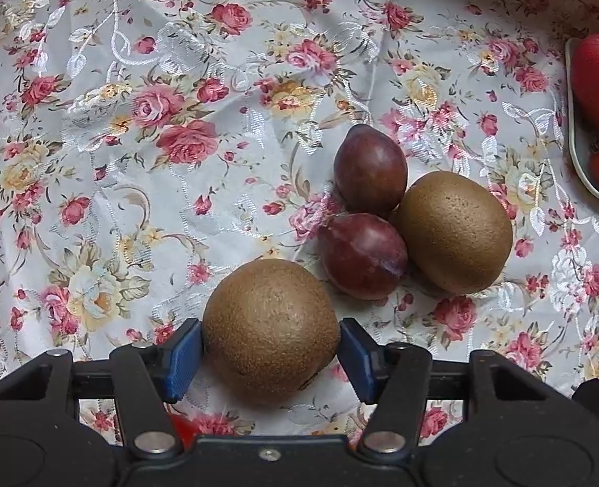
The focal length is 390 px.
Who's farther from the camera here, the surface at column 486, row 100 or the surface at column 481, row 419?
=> The surface at column 486, row 100, by depth.
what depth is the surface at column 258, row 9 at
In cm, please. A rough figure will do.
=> 20 cm or so.
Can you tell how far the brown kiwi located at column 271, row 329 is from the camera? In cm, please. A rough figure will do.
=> Around 12 cm.
